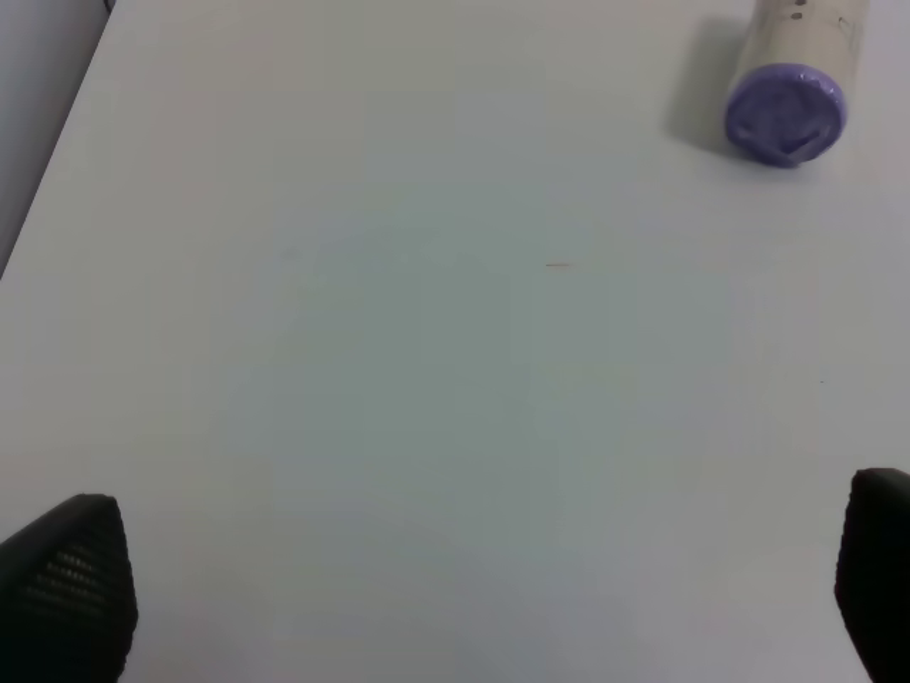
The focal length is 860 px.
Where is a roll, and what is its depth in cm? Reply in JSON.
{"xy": [791, 91], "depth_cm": 43.8}
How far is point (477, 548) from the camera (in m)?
0.365
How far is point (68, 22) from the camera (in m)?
0.555
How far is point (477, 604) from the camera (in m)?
0.352
